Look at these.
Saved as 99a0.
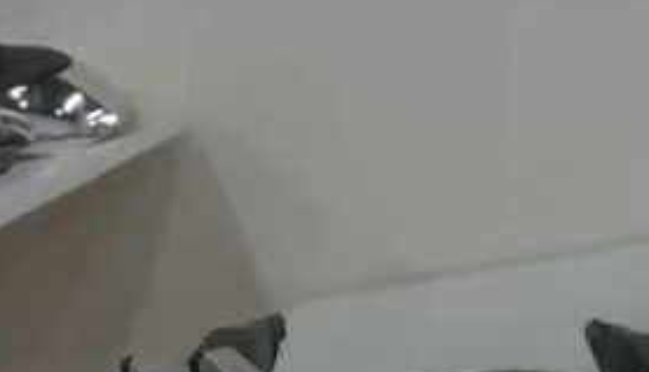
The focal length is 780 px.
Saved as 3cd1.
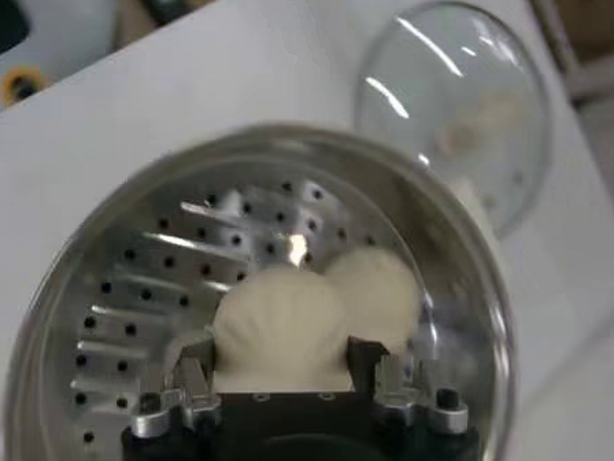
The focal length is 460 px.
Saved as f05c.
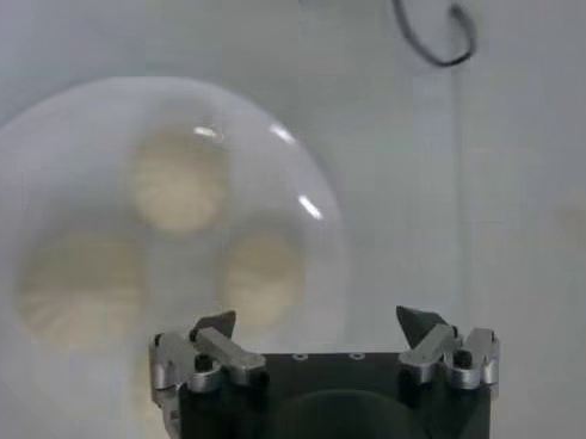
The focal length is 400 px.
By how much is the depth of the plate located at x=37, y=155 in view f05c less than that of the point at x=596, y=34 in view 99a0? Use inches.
15.2 inches.
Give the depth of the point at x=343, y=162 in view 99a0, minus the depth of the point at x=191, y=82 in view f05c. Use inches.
16.6 inches.
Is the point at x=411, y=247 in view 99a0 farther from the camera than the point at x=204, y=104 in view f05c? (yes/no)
Yes.
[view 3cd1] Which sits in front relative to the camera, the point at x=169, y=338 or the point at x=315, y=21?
The point at x=169, y=338.
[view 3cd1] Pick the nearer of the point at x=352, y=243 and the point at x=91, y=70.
The point at x=352, y=243.
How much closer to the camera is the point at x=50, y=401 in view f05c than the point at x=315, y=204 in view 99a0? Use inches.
19.4 inches.
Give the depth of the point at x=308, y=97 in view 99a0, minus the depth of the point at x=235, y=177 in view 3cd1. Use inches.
17.7 inches.
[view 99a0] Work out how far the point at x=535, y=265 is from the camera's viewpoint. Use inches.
~27.5 inches.
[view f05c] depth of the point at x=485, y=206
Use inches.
~20.8 inches.
